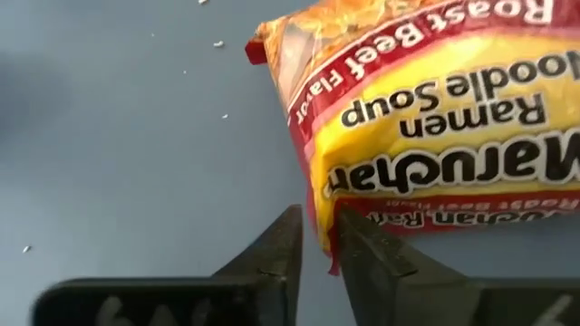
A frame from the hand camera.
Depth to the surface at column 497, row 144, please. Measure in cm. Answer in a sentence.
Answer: The surface at column 497, row 144 lies at roughly 8.0 cm from the camera.
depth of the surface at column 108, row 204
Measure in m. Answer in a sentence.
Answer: The surface at column 108, row 204 appears at a camera distance of 0.171 m.
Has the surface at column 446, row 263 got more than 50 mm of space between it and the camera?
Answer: Yes.
